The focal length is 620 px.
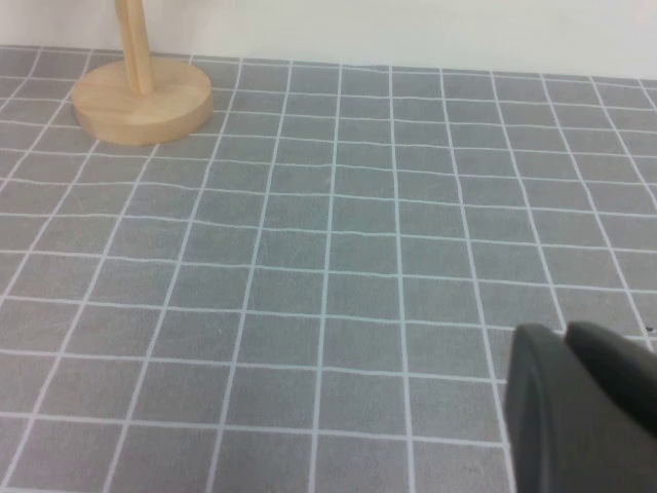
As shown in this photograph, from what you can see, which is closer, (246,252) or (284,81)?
(246,252)

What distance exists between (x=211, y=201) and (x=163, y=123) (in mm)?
96

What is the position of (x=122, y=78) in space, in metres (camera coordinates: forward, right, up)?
(0.553, -0.175, 0.155)

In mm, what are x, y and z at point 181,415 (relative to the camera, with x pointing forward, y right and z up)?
(325, -73, -85)

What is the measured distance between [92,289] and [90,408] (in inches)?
3.53

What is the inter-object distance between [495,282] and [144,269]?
22.9 cm

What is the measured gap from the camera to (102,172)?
0.483 metres

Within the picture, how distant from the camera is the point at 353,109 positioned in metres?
0.568

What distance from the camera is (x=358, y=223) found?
0.448m

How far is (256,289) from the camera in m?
0.395

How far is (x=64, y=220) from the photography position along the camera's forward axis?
17.24 inches

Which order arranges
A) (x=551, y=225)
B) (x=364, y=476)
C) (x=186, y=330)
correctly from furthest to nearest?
(x=551, y=225) → (x=186, y=330) → (x=364, y=476)

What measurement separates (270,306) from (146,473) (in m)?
0.123

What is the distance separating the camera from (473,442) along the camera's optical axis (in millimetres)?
321

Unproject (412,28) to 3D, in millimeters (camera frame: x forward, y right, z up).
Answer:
(608, 89, 220)

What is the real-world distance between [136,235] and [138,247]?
0.039 ft

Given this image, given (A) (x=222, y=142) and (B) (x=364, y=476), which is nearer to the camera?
(B) (x=364, y=476)

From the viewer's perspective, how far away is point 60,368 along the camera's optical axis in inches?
13.57

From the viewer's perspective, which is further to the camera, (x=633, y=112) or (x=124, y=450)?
(x=633, y=112)

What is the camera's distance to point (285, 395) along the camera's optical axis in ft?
1.105

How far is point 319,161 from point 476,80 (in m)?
0.214

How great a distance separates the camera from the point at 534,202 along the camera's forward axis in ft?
1.553

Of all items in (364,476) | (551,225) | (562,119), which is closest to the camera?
(364,476)
